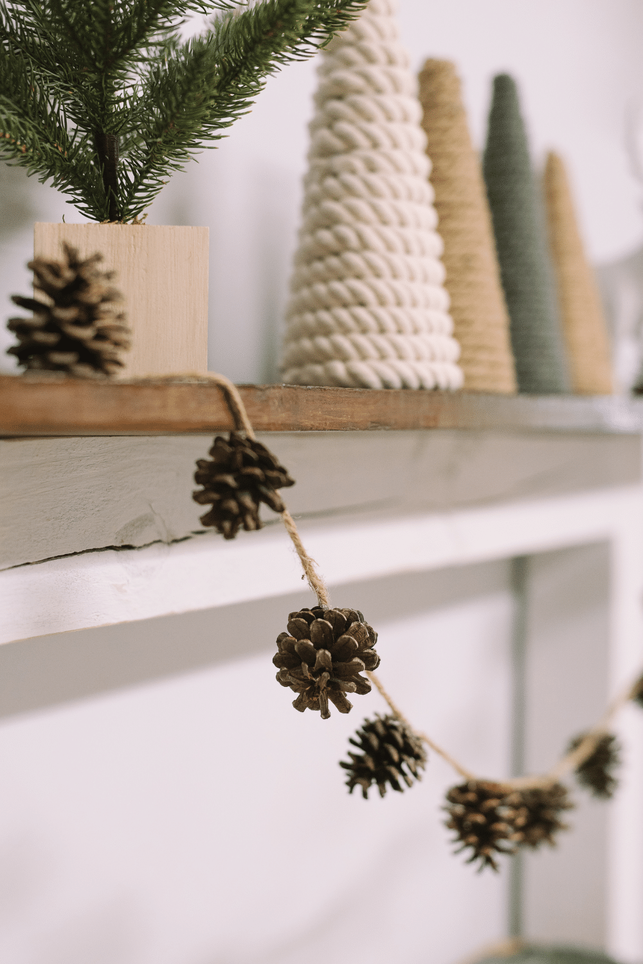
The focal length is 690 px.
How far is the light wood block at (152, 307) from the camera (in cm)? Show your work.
Endpoints: (34, 255), (208, 255)
Actual span: about 9.3 cm
Span in the image = 208 - 34 = 174 px
Distance = focal length * actual span / span in the image = 690 * 9.3 / 174 = 36.9 cm
